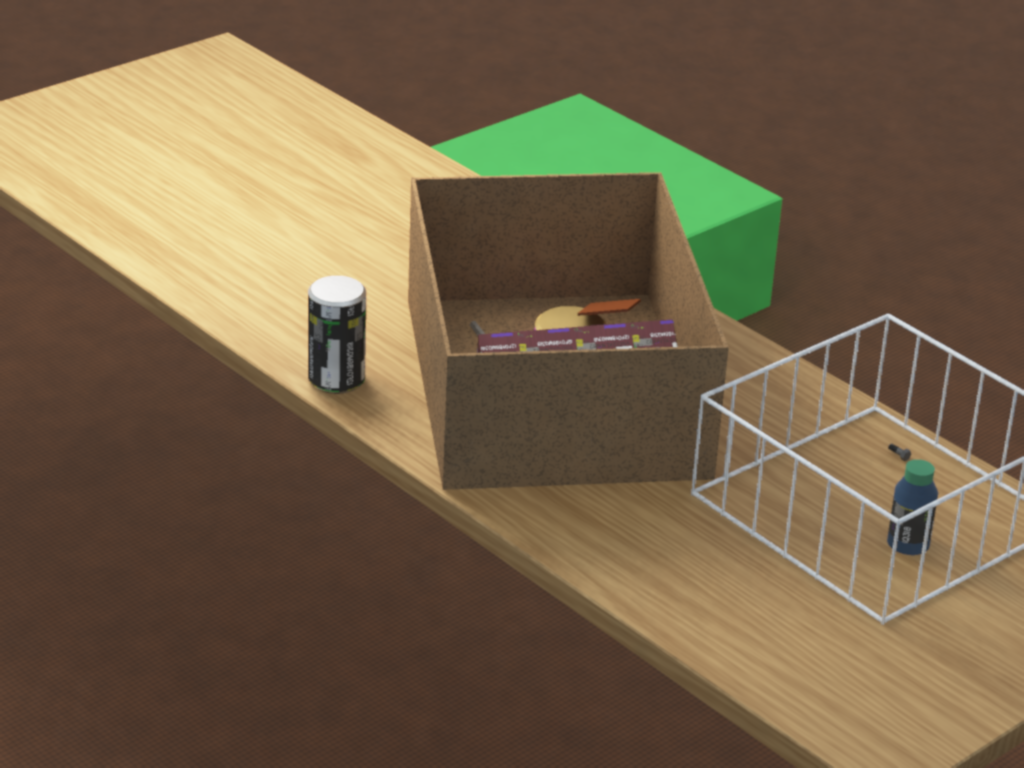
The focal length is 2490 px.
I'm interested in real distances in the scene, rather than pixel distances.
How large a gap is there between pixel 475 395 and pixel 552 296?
43.7 centimetres

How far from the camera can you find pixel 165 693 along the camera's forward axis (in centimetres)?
363.6

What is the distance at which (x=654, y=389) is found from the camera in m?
2.655

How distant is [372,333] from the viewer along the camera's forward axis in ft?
9.703

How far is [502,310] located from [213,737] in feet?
2.982

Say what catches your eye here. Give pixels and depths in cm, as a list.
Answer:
- bottle (911, 500): 259.0 cm

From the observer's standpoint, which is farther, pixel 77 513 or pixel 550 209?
pixel 77 513

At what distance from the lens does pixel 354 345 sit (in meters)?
2.812

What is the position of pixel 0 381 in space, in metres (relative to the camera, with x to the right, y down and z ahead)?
(-0.889, -0.004, 4.326)

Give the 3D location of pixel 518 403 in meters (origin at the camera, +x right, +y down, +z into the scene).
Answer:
(0.007, 0.021, 2.642)

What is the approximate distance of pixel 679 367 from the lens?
8.673 feet

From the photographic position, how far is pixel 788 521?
8.485 ft

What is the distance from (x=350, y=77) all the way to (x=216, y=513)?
165.3 centimetres

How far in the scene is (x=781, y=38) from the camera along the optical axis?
5.690 m

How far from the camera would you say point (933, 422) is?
14.256ft

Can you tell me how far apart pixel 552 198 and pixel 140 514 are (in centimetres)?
130.2

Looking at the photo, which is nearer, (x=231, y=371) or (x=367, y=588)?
(x=367, y=588)

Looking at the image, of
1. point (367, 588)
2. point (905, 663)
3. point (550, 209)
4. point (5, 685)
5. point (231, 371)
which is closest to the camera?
point (905, 663)
